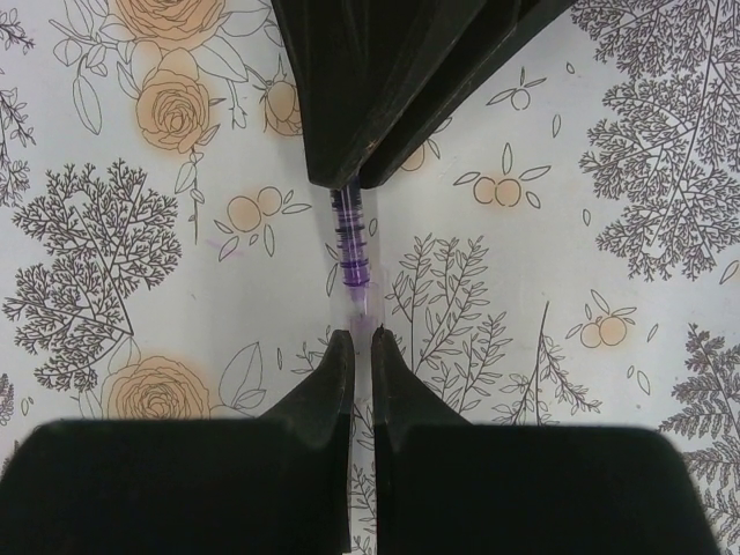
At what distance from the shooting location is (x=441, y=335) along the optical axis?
6.30 inches

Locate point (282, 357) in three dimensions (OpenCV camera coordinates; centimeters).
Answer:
(-3.1, 2.7, 16.2)

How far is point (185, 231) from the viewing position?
159 mm

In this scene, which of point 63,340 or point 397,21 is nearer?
point 397,21

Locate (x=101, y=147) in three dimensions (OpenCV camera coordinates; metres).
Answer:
(-0.094, -0.047, 0.158)

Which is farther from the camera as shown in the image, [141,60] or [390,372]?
[141,60]

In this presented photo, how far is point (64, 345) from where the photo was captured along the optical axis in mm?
163

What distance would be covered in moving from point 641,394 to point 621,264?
47 mm

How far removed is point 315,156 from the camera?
0.423 ft

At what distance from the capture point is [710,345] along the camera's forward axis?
15.8cm

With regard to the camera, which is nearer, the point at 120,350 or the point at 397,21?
the point at 397,21

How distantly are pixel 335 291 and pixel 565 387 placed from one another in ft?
0.29

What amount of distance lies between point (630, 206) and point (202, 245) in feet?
0.49

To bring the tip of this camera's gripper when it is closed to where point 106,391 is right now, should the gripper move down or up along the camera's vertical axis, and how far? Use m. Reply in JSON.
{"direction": "down", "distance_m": 0.021}

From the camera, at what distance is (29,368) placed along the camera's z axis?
164mm

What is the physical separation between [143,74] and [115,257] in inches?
2.53

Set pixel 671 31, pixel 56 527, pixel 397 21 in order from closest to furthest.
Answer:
pixel 56 527
pixel 397 21
pixel 671 31

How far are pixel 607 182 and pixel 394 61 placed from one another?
96mm

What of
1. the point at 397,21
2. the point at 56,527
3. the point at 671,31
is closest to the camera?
the point at 56,527

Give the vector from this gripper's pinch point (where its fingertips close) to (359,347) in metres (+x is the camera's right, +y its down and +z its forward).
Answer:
(-0.003, 0.004, 0.011)

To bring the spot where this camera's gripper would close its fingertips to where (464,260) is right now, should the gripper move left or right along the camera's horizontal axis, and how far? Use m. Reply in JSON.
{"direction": "right", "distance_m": 0.034}

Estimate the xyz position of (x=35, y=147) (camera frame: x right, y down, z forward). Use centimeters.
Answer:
(-11.8, -4.8, 15.8)

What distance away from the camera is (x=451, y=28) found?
0.09 meters

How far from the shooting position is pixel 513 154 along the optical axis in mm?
155

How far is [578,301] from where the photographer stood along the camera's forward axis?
0.519ft

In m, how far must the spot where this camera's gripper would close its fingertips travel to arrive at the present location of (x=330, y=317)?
0.02

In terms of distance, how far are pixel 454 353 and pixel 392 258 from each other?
40 millimetres
